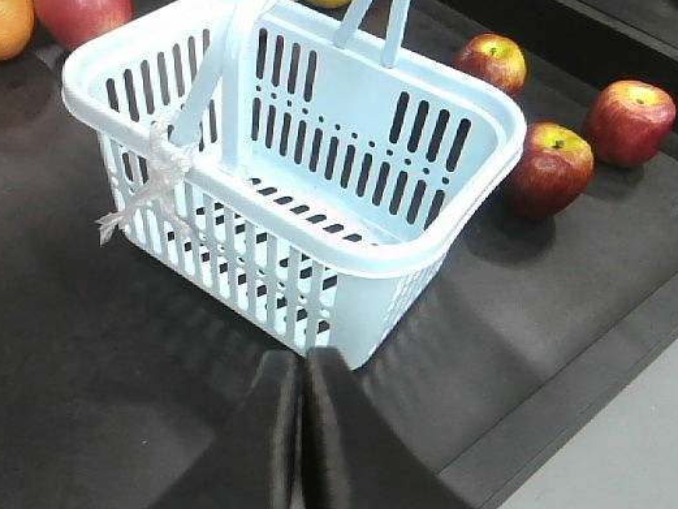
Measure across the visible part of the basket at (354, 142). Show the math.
Actual size ≈ 27.2 cm
Endpoints: (137, 245), (483, 82)
Size in pixels = √((483 - 137)² + (245 - 82)²) = 382 px
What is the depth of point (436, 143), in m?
0.485
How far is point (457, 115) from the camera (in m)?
0.439
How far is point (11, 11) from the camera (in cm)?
63.4
